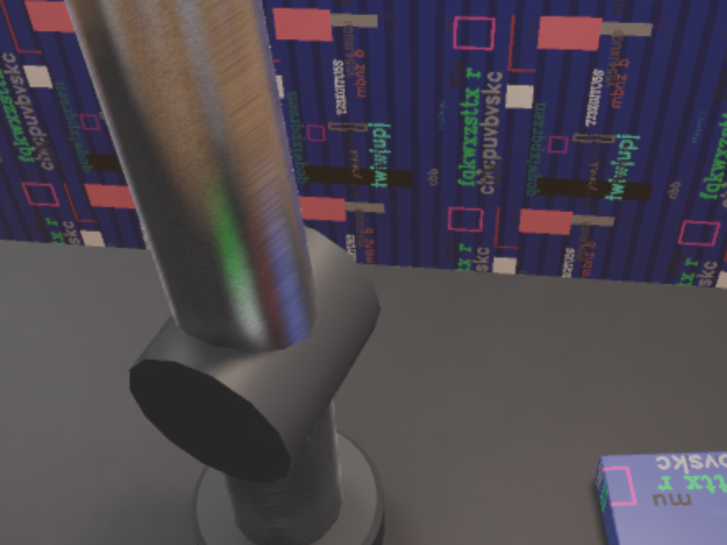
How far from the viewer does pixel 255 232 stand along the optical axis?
394 mm

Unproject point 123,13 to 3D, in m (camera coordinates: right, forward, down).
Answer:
(-0.075, 0.317, -0.081)

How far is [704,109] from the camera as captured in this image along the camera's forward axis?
38.77 inches

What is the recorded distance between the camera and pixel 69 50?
1.023 metres

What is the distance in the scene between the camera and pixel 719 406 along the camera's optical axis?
0.667 m

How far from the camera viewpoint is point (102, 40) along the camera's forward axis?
12.97 inches

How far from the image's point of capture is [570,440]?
2.147 feet

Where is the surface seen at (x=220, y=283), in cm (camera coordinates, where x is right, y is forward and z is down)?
(-5.7, 40.8, 0.4)

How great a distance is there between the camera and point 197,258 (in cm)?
39.8

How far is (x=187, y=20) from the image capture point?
322 millimetres

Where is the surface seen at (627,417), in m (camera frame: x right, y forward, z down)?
(0.167, 0.664, 0.092)

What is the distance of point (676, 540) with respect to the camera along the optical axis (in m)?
0.580
